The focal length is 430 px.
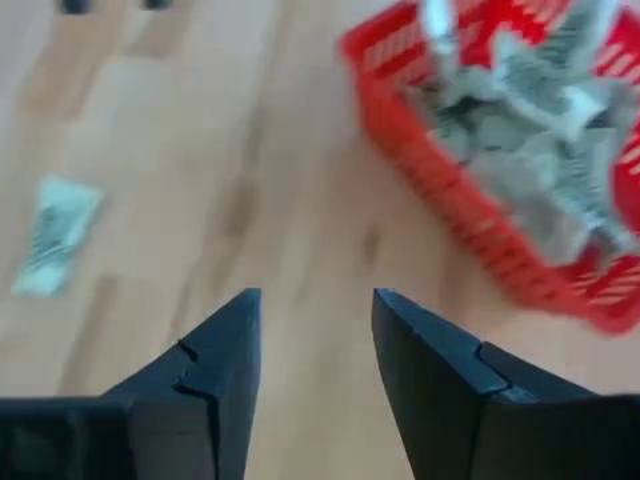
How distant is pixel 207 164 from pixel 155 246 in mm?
50

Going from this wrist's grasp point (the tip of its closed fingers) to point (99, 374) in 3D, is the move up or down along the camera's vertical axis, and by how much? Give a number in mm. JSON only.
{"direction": "down", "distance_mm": 43}

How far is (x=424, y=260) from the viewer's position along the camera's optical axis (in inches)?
8.41

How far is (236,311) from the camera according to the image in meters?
0.091

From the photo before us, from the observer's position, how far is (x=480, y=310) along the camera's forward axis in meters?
0.207

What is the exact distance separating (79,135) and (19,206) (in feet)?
0.160

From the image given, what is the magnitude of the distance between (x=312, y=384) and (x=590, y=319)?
109 millimetres

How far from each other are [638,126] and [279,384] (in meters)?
0.202

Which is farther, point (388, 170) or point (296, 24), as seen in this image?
point (296, 24)

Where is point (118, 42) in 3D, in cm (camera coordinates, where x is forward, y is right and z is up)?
(24.8, -12.0, 11.8)

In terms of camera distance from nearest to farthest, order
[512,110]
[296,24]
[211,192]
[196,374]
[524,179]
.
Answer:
1. [196,374]
2. [524,179]
3. [512,110]
4. [211,192]
5. [296,24]

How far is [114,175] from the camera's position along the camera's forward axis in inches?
8.69

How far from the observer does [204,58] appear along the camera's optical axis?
24.6cm

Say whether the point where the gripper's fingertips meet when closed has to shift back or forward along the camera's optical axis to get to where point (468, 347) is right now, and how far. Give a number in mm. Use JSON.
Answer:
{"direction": "back", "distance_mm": 36}

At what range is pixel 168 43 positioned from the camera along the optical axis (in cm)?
24.9

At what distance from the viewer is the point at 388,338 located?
9.5 centimetres

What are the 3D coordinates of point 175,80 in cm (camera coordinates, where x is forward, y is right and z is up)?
(24.1, -8.3, 9.1)

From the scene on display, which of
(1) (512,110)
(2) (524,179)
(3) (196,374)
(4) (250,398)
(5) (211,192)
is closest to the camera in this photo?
(3) (196,374)

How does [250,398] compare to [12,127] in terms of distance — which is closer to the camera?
[250,398]

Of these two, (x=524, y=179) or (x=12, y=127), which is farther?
(x=12, y=127)

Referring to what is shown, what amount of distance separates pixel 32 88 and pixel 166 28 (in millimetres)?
85

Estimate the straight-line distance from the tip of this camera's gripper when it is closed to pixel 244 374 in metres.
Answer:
0.033

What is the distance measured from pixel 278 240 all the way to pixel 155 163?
79 millimetres

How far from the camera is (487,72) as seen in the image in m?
0.196

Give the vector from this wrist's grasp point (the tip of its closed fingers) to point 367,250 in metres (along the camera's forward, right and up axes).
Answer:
(0.104, 0.021, 0.013)

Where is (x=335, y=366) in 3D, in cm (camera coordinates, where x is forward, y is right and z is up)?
(19.6, 0.6, -5.6)

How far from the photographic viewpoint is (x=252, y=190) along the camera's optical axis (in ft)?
0.726
